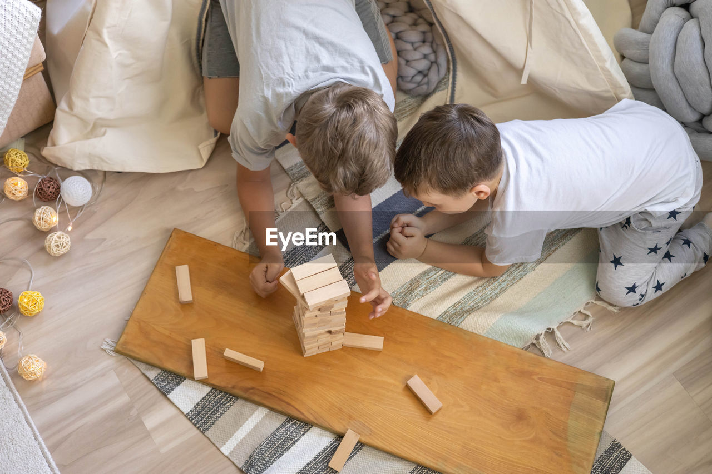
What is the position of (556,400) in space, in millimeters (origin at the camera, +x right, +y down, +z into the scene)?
(362, 296, 1019)

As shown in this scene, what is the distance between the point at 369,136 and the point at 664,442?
0.79 metres

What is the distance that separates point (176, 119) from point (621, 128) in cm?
90

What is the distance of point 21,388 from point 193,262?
14.8 inches

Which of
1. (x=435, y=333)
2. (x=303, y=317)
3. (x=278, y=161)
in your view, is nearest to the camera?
(x=303, y=317)

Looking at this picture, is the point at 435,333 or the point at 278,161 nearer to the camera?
the point at 435,333

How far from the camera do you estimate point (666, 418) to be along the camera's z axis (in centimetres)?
105

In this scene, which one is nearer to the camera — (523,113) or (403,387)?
(403,387)

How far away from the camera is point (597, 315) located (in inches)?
45.2

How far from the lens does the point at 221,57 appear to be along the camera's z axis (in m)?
1.14

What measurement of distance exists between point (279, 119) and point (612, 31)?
87cm

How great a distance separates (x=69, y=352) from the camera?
1.07 m

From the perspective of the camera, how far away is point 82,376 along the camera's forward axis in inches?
41.2

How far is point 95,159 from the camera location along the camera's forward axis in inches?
46.8

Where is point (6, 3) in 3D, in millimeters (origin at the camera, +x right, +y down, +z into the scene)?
(-589, -395, 952)

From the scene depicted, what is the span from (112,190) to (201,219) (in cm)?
21

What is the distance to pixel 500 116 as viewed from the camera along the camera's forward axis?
128 cm

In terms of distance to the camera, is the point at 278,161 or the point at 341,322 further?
the point at 278,161

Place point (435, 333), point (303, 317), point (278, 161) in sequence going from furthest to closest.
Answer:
point (278, 161) > point (435, 333) > point (303, 317)

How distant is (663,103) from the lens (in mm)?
1190

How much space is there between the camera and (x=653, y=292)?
1108mm

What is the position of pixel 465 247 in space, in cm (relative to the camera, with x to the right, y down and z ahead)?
(22, 2, 115)

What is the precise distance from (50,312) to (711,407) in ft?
4.19
